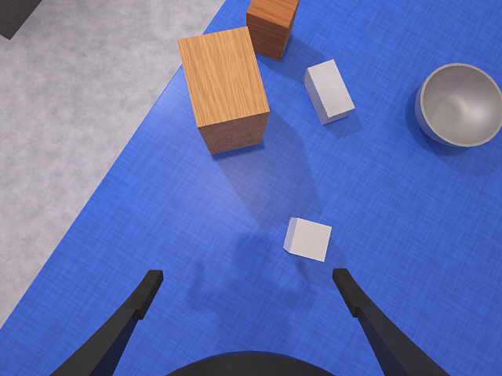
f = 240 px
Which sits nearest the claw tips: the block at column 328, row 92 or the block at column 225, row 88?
The block at column 225, row 88.
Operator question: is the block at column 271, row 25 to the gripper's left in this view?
No.
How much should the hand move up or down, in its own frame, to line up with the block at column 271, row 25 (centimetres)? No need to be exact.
18 cm up.
